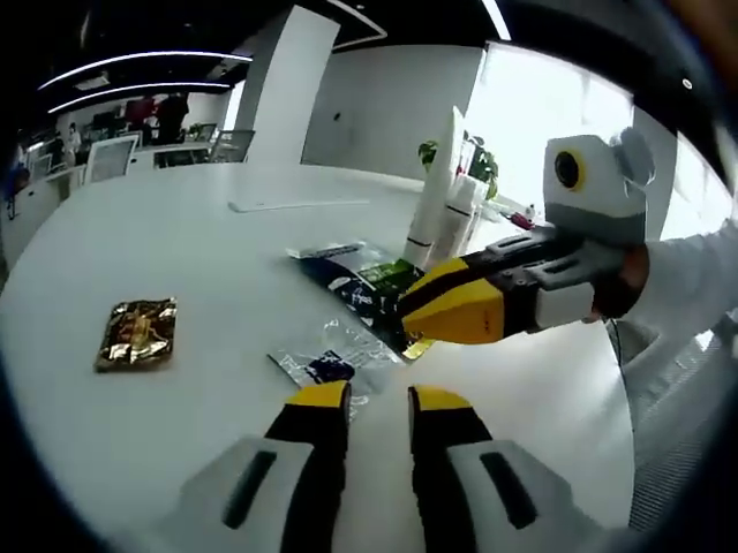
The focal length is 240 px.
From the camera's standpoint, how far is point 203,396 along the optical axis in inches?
3.58

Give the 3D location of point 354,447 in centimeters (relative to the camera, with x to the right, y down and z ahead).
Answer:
(-0.9, 8.2, 9.6)

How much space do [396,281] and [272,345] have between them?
0.445 feet

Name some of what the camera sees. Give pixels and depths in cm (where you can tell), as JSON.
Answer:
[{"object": "white table", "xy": [173, 254], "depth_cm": 18.2}, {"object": "clear sachet", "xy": [329, 366]}]

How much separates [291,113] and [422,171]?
166.4 centimetres

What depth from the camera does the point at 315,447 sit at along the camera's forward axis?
0.060m

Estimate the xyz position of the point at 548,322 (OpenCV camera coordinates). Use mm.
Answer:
(83, 21, 92)

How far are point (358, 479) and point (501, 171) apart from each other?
2.628 m

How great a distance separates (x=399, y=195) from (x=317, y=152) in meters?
3.072

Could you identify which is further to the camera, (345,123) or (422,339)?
(345,123)

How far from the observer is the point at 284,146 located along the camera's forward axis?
2424 mm

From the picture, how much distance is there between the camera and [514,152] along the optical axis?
6.219 feet

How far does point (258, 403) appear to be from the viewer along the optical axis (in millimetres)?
101

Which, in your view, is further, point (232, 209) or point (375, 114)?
point (375, 114)

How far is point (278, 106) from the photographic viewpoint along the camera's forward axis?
80.85 inches

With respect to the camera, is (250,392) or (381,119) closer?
(250,392)

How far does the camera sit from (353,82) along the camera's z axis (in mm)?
2599

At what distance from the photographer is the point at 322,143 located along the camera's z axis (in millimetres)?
3139
